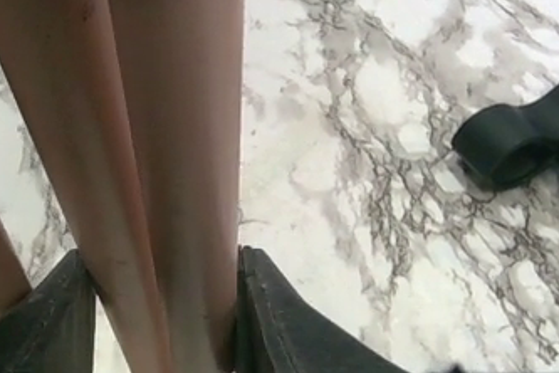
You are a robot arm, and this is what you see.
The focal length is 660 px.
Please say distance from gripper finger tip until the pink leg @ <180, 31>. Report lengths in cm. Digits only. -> 8.1
